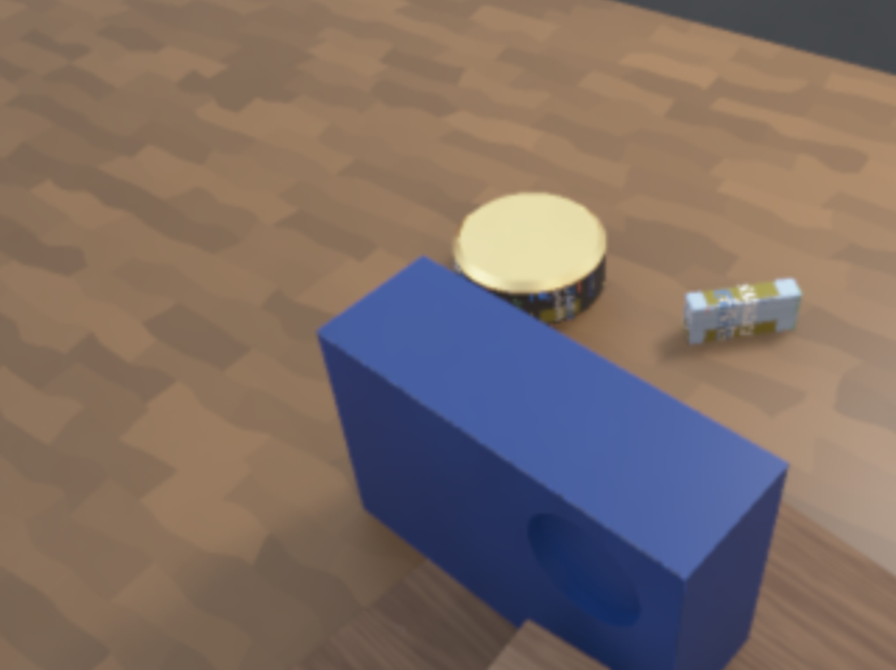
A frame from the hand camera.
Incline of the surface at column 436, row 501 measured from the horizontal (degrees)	90
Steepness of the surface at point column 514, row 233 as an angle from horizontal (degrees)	0
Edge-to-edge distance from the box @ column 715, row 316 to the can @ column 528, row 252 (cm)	5.0
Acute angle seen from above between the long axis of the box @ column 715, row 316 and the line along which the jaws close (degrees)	7
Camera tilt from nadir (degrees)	47
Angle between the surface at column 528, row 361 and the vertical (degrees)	90
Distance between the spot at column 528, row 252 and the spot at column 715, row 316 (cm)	10.6
